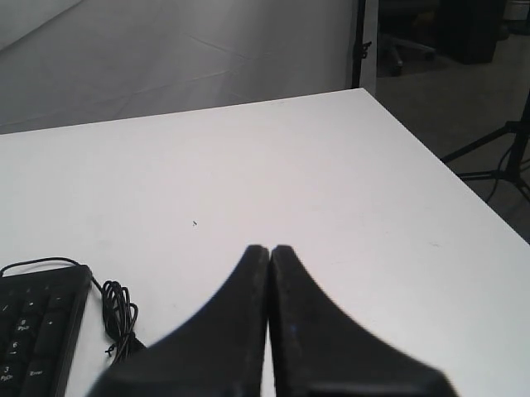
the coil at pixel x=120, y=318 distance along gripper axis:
6.9 inches
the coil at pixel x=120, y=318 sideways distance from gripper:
4.6 inches to the left
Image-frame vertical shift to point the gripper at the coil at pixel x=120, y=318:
down
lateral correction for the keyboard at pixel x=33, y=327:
left
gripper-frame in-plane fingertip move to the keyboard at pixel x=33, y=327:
6.9 inches to the left; 5.5 inches down
